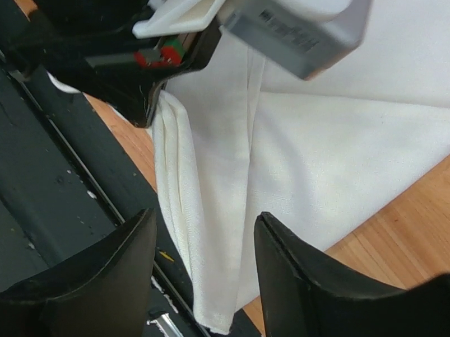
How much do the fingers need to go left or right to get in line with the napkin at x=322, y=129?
Right by 83 mm.

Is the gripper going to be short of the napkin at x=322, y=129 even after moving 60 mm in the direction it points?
Yes.

